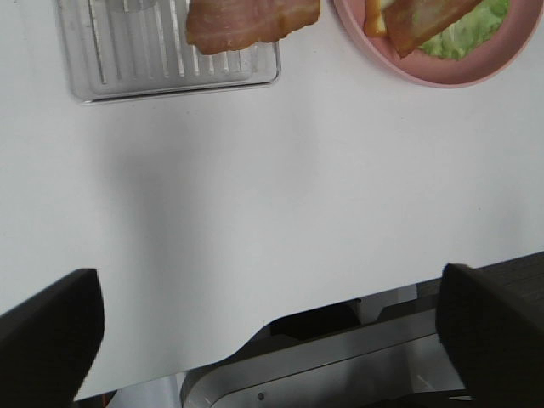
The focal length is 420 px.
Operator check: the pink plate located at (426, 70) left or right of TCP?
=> Right
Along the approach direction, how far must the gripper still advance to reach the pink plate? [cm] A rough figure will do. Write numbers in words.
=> Twenty-six centimetres
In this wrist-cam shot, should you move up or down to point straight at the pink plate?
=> Up
